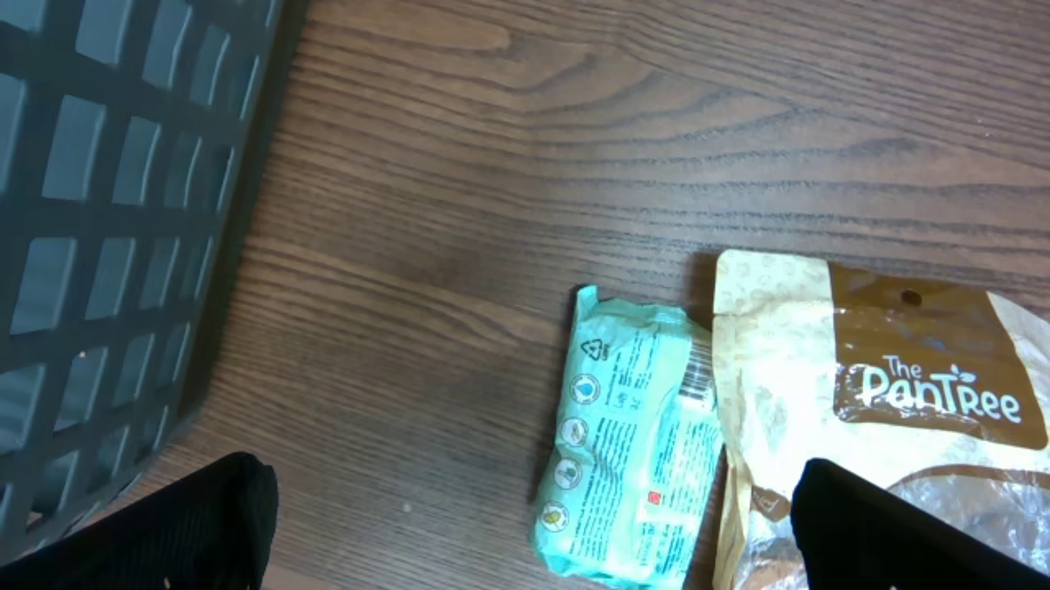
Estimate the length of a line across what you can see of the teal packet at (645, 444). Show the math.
True span ≈ 6.9 cm
Endpoints: (558, 428), (716, 458)
Span in pixels = √((716 − 558)² + (458 − 428)²) = 161 px
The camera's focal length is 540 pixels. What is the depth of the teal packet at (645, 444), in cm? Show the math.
Distance from the camera = focal length × true span / span in pixels = 540 × 6.9 / 161 = 23.1 cm
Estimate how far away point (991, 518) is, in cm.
19.7
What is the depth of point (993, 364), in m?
0.201
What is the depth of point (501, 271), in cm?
25.1
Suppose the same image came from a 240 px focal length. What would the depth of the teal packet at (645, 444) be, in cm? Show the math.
Distance from the camera = focal length × true span / span in pixels = 240 × 6.9 / 161 = 10.3 cm
